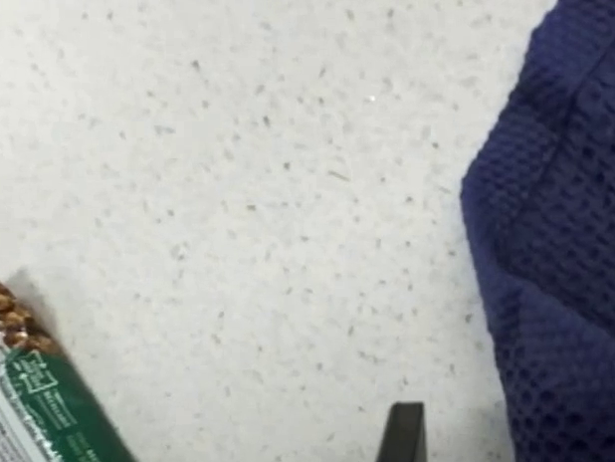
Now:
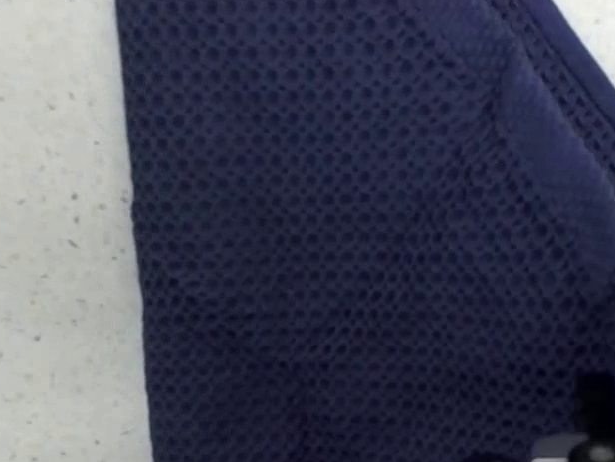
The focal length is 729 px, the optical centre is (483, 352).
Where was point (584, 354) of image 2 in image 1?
moved
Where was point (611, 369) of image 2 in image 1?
moved
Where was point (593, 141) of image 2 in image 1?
out of view
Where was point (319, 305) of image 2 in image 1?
out of view
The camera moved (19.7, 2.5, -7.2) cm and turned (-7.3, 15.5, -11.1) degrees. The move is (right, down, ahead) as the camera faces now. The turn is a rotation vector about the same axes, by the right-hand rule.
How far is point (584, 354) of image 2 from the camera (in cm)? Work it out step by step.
In image 1: it moved, so can't triangulate
Depth by eye ≈ 17.5 cm
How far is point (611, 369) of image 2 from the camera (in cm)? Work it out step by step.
In image 1: it moved, so can't triangulate
Depth by eye ≈ 16.8 cm
